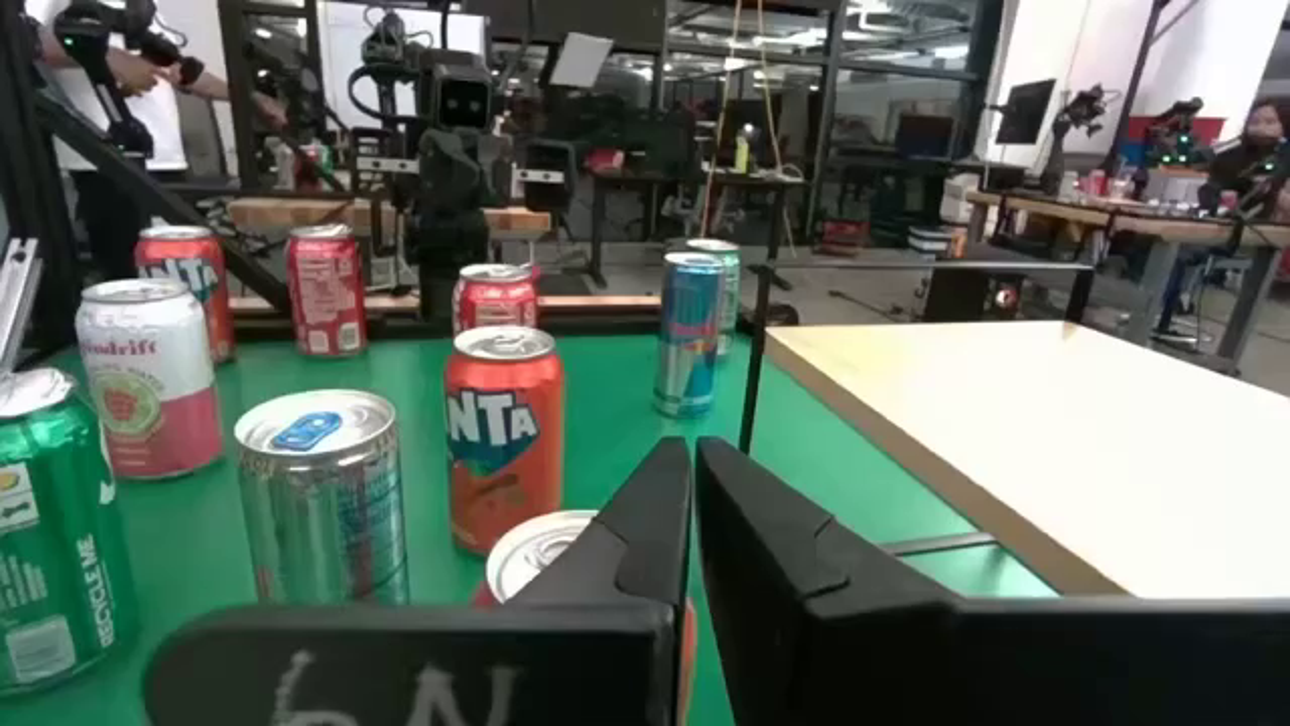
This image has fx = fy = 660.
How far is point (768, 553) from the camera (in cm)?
6.8
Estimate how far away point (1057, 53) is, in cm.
416.3
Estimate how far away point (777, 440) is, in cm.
49.6
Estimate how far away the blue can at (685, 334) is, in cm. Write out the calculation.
True size ~ 4.7 cm
Endpoints: (661, 332), (718, 337)
Size in the image = sqrt((718 - 661)**2 + (337 - 332)**2) = 57 px
Depth = focal length * true size / size in the image = 660 * 4.7 / 57 = 54.4 cm
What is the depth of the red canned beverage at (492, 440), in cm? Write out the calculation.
True size ~ 6.1 cm
Endpoints: (448, 440), (563, 440)
Size in the image = 563 - 448 = 115 px
Depth = focal length * true size / size in the image = 660 * 6.1 / 115 = 35.0 cm
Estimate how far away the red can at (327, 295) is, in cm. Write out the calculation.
True size ~ 12.5 cm
Endpoints: (318, 226), (335, 356)
Size in the image = sqrt((335 - 318)**2 + (356 - 226)**2) = 131 px
Depth = focal length * true size / size in the image = 660 * 12.5 / 131 = 63.0 cm
